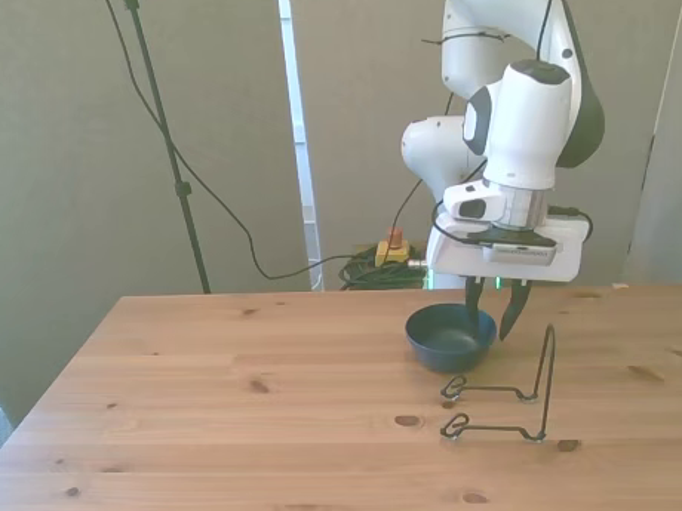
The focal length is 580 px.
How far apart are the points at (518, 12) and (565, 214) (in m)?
0.294
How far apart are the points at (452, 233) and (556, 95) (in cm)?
19.1
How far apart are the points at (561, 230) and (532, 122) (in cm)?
14.7
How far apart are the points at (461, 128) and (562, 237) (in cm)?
19.7
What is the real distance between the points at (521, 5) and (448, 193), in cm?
28.9
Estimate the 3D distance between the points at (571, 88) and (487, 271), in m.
0.232
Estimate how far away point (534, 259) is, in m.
0.747
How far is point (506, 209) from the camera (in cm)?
69.0
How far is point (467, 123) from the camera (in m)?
0.734
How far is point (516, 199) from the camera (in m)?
0.682
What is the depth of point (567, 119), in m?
0.654
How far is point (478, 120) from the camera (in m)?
0.707
